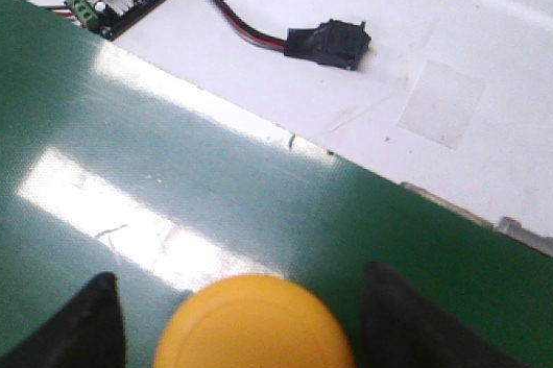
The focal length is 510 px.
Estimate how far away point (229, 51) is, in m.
0.274
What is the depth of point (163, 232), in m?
0.177
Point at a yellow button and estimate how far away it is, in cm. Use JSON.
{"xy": [254, 356], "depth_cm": 10.9}
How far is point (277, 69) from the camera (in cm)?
27.0
